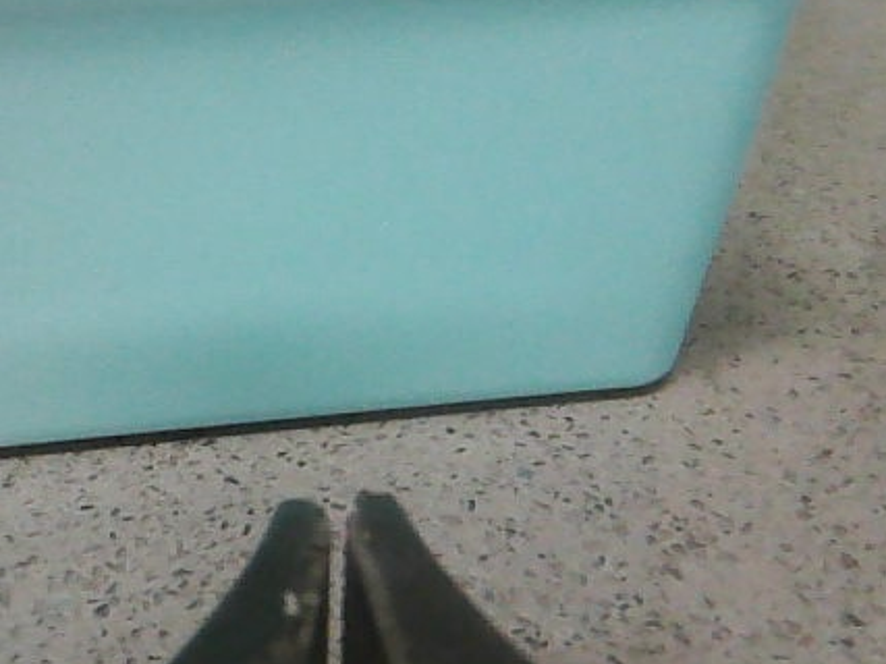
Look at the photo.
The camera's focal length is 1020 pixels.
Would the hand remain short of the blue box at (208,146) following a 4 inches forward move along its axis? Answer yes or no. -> no
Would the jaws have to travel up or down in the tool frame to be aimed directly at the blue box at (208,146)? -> up
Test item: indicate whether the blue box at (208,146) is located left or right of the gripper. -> left
